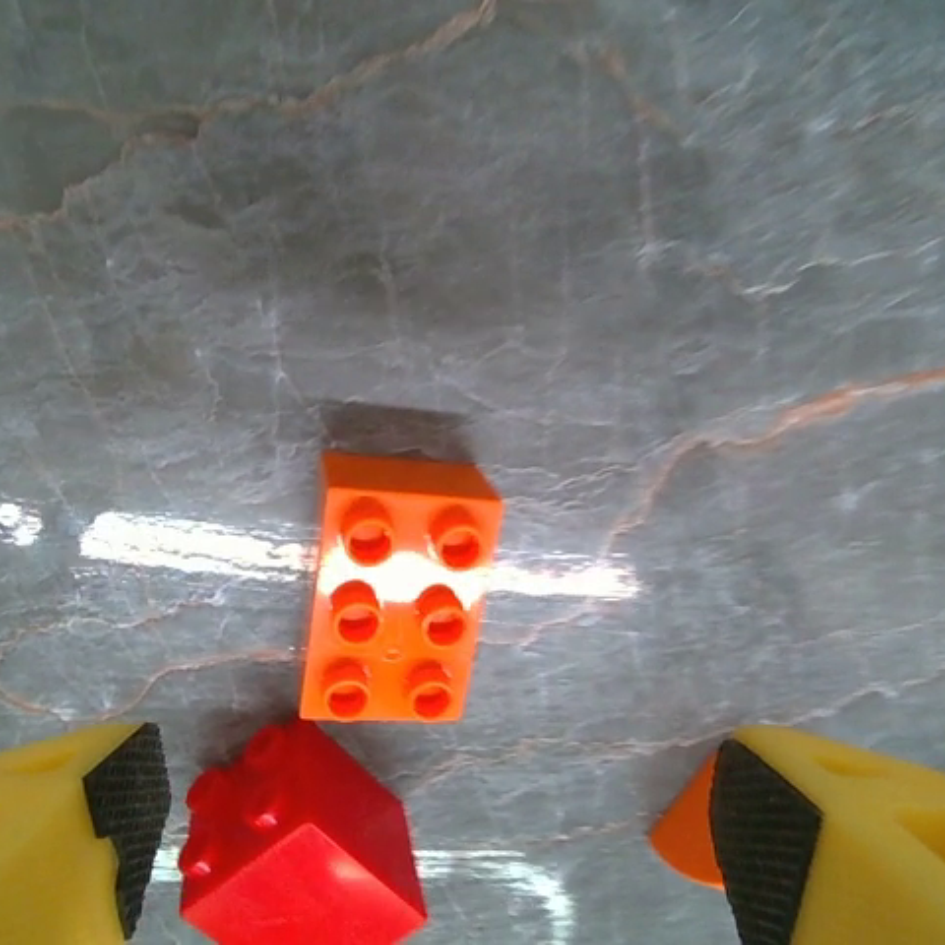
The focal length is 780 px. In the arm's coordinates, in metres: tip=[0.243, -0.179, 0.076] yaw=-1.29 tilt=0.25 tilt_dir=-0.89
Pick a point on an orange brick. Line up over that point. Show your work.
Orange brick: pixel (400, 587)
Going straight down, the gripper lands at: (378, 580)
Gap right in the image ≈ 0.004 m
Gap up in the image ≈ -0.002 m
Image right, in the arm's axes = (cos(yaw), sin(yaw)) = (cos(-1.29), sin(-1.29)) = (0.277, -0.961)
Image up, in the arm's axes = (-sin(yaw), cos(yaw)) = (0.961, 0.277)
Move = gap right × image right + gap up × image up = 0.004 × (0.277, -0.961) + (-0.002) × (0.961, 0.277) = (-0.001, -0.004) m
Goal = tip + move = (0.243, -0.179) + (-0.001, -0.004) = (0.242, -0.183) m
Length of the move = √((-0.001)² + (-0.004)²) = 0.004 m
Lined up before the move (within 0.02 m)? 0.004 < 0.02, so yes
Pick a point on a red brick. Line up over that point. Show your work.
Red brick: pixel (300, 855)
Going straight down, the gripper lands at: (378, 580)
Gap right in the image ≈ -0.019 m
Gap up in the image ≈ -0.050 m
Image right, in the arm's axes = (cos(yaw), sin(yaw)) = (cos(-1.29), sin(-1.29)) = (0.277, -0.961)
Image up, in the arm's axes = (-sin(yaw), cos(yaw)) = (0.961, 0.277)
Move = gap right × image right + gap up × image up = -0.019 × (0.277, -0.961) + (-0.050) × (0.961, 0.277) = (-0.053, 0.004) m
Goal = tip + move = (0.243, -0.179) + (-0.053, 0.004) = (0.190, -0.175) m
Length of the move = √((-0.053)² + 0.004²) = 0.053 m
Lined up before the move (within 0.02 m)? 0.053 ≥ 0.02, so no
